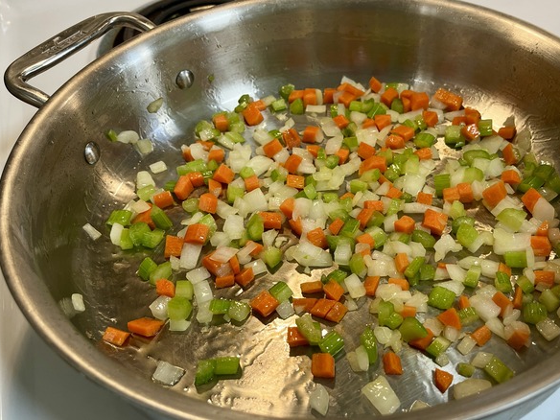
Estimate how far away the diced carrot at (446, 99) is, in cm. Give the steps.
Edge pixels: (434, 94), (462, 107)
Physical size ~ 2.3 cm
Size in pixels = sqrt((462 - 434)**2 + (107 - 94)**2) = 31 px
Focal length ~ 560 px
Distance from the camera = focal length * physical size / size in pixels = 560 * 2.3 / 31 = 41.5 cm
